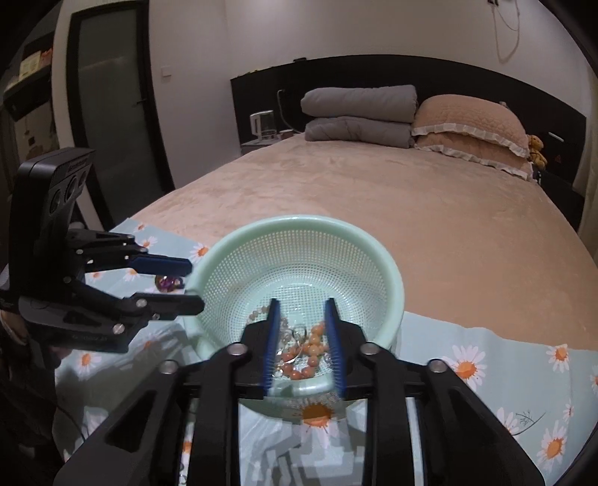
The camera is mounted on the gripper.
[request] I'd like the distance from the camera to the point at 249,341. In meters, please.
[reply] Around 0.090 m.
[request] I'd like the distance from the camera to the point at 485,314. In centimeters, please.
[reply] Looks like 21.6 cm.
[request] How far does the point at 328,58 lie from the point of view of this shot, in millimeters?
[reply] About 1200 mm from the camera.
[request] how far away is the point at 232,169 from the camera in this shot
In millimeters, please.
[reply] I'd say 845 mm.
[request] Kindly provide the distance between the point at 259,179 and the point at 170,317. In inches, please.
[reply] My estimate is 24.3 in.
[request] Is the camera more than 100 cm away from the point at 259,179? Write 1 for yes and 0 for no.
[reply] 0
